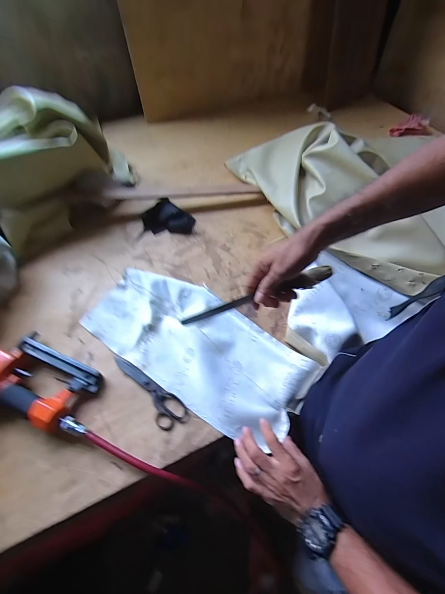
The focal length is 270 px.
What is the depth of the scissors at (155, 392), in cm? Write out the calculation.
Edge pixels: (119, 357), (169, 431)
Real size parallel to the image plane ≈ 18.1 cm
Size in the image = √((169 − 119)² + (431 − 357)²) = 89 px
Depth = focal length × real size / size in the image = 270 × 18.1 / 89 = 54.9 cm
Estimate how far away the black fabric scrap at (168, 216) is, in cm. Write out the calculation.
Edge pixels: (141, 219), (195, 219)
Real size parallel to the image plane ≈ 15.4 cm
Size in the image = 195 − 141 = 54 px
Depth = focal length × real size / size in the image = 270 × 15.4 / 54 = 77.0 cm
